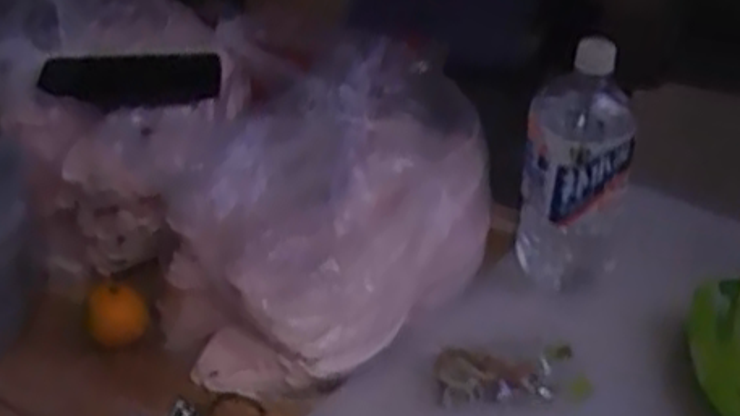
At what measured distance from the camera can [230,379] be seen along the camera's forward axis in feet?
2.525

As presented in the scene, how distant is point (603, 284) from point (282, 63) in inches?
12.72

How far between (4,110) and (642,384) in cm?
55.5

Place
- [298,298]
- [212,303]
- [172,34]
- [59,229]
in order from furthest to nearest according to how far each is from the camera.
[172,34], [59,229], [212,303], [298,298]

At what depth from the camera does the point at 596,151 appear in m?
0.793

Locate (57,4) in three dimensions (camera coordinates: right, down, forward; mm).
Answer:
(-282, -184, 925)

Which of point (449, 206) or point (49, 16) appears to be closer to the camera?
point (449, 206)

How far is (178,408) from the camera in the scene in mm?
705

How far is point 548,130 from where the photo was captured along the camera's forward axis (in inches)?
31.49

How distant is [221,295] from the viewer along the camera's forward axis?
0.766 metres

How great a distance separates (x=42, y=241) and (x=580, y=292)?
0.452 metres

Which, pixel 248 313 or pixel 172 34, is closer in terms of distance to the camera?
pixel 248 313

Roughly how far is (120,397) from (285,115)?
0.264m

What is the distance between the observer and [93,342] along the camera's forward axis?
0.790 metres

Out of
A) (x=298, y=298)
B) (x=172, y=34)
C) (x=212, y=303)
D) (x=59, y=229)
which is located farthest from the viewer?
(x=172, y=34)

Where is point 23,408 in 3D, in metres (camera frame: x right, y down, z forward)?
(-0.249, 0.144, 0.739)

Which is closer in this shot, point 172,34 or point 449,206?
point 449,206

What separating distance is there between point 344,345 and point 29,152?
1.057ft

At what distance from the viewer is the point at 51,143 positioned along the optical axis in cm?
84.1

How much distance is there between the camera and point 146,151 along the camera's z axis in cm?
82.9

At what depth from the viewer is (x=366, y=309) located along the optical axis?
704 millimetres

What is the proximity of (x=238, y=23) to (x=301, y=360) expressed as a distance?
1.148ft

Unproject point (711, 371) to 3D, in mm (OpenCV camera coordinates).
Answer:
(244, 117, 752)
